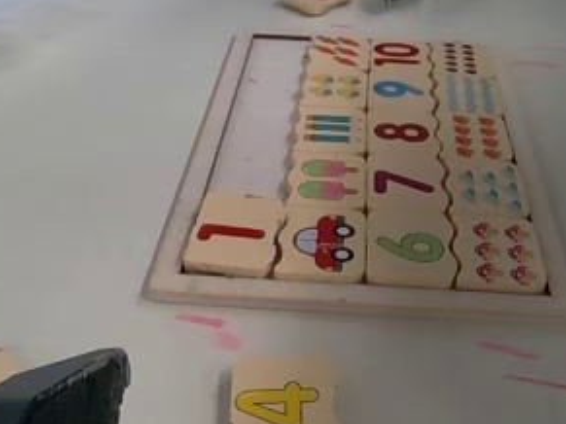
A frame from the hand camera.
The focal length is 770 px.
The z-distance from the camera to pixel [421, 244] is 246mm.
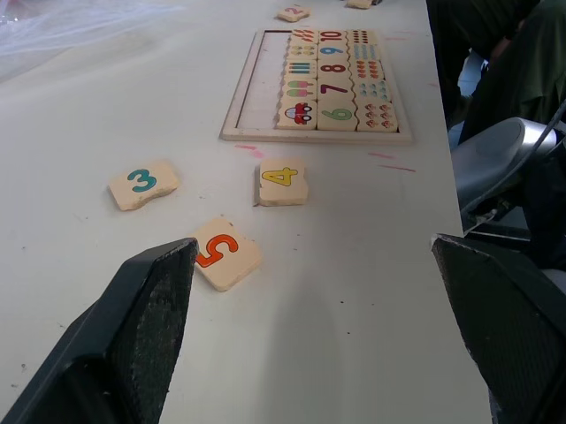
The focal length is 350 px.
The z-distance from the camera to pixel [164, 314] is 76mm.
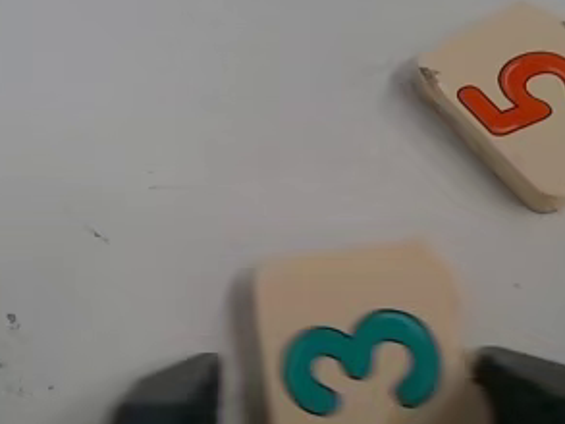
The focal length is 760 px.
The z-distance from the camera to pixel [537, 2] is 149mm.
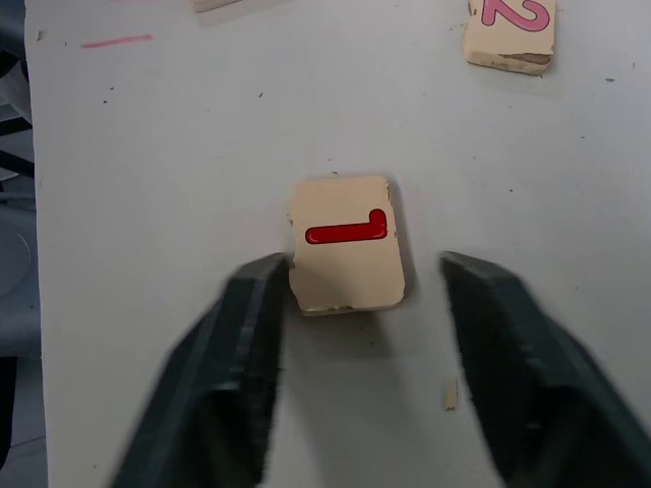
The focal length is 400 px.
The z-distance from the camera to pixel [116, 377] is 94mm.
